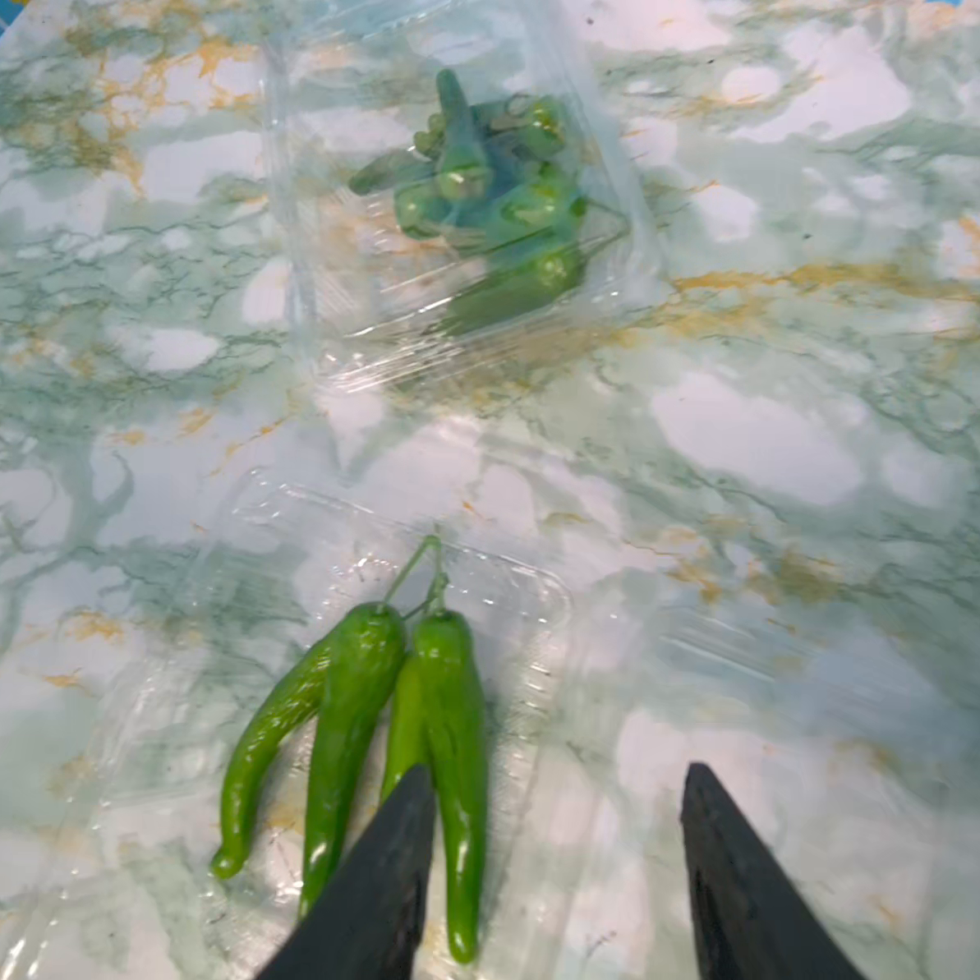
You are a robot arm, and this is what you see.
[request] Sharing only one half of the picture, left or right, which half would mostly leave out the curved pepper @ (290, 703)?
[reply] right
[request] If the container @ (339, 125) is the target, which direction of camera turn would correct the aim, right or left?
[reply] left
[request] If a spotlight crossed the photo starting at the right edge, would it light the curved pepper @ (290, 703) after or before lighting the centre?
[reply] after
